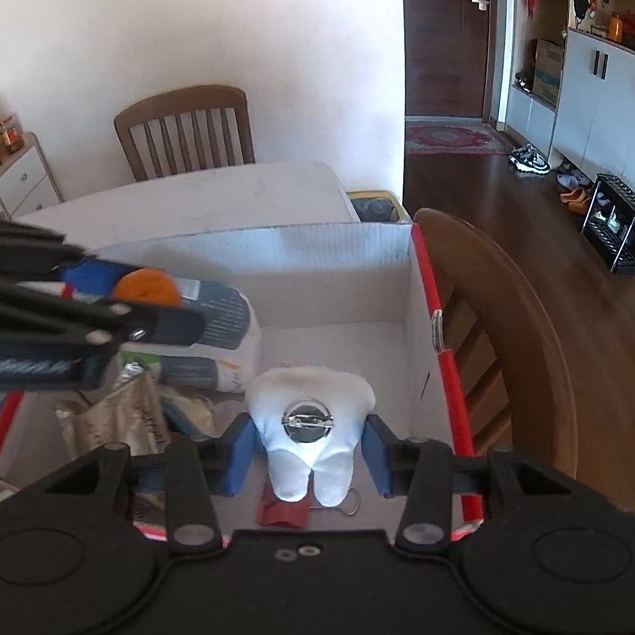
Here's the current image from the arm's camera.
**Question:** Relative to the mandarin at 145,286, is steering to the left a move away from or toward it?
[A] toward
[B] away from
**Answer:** A

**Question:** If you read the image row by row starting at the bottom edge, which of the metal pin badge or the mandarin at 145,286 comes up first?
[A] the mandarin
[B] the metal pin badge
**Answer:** B

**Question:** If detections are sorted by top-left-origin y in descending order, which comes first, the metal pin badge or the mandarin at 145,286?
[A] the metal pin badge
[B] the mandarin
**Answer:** A

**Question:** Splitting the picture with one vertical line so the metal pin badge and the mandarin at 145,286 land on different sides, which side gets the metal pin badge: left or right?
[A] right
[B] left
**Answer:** A

